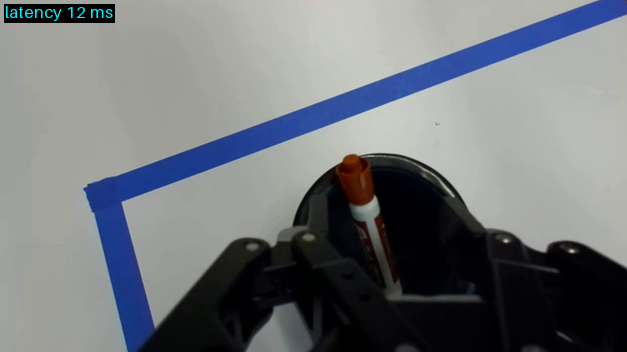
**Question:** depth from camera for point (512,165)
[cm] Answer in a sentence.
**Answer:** Point (512,165) sits 30 cm from the camera.

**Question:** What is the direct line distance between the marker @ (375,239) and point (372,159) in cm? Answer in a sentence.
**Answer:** The 3D distance between the marker @ (375,239) and point (372,159) comes to 5 cm.

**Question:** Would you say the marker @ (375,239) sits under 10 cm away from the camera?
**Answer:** nope

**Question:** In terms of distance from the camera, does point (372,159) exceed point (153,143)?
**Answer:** nope

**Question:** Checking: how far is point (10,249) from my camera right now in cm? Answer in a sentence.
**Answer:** Along the camera's viewing axis, point (10,249) is 29 cm out.

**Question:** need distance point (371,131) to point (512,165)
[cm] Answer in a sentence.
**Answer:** The estimated distance from point (512,165) to point (371,131) is 12 cm.

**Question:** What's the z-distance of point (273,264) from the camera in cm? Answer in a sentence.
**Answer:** Point (273,264) lies at roughly 12 cm from the camera.

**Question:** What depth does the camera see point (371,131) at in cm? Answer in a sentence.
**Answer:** From the lens, point (371,131) is about 31 cm away.

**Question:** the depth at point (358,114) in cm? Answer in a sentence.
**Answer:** The distance from the camera to point (358,114) is 32 cm.

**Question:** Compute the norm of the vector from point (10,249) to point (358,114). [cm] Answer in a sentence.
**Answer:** Going straight from point (10,249) to point (358,114) covers 31 cm.

